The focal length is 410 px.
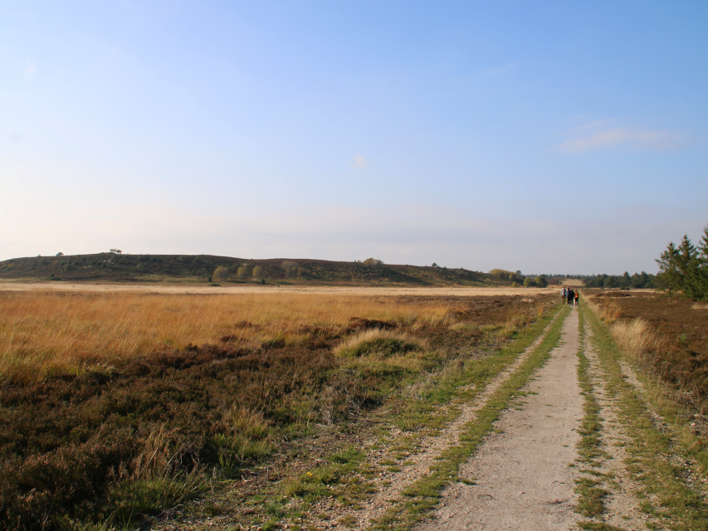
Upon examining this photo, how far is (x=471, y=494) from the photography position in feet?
14.3

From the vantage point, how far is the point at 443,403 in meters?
8.21

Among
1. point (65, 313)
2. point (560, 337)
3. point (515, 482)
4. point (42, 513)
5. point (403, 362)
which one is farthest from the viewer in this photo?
point (560, 337)

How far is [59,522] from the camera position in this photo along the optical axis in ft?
11.9

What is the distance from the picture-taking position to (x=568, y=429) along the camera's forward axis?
6.66 m

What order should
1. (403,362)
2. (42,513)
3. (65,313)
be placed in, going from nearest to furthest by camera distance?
(42,513) → (403,362) → (65,313)

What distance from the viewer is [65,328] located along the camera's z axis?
12158mm

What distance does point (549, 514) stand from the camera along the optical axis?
3968 mm

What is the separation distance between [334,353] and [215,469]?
7993 mm

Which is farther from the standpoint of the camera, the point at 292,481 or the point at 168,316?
the point at 168,316

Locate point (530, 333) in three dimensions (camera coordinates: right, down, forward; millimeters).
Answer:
(8589, 3325, 20490)

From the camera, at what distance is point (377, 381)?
1006 centimetres

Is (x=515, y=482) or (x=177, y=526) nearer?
(x=177, y=526)

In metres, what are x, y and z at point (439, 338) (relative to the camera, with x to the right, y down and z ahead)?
(3.49, 3.04, 17.11)

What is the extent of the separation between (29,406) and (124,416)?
1.44 meters

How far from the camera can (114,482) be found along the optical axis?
4.33 meters

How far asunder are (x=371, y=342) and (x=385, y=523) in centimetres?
997

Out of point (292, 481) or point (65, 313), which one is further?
point (65, 313)

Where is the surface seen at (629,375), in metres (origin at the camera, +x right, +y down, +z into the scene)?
(7.13, 2.87, 11.01)

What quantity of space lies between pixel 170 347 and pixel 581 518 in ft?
35.9

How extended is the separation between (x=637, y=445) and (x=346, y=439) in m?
4.08

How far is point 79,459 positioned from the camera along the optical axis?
14.7ft

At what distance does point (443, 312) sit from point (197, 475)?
2430cm
